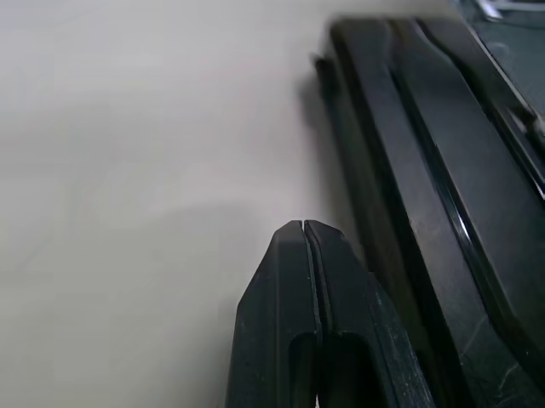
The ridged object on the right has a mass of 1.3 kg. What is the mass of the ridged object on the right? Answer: 1.3 kg
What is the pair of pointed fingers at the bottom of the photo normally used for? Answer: They are normally used for gripping and picking up objects.
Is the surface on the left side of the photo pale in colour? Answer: Yes, it is.
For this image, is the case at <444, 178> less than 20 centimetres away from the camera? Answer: yep
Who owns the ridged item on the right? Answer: The photo can't tell me who owns it.
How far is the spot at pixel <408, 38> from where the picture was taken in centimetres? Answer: 15.8 centimetres from the camera.
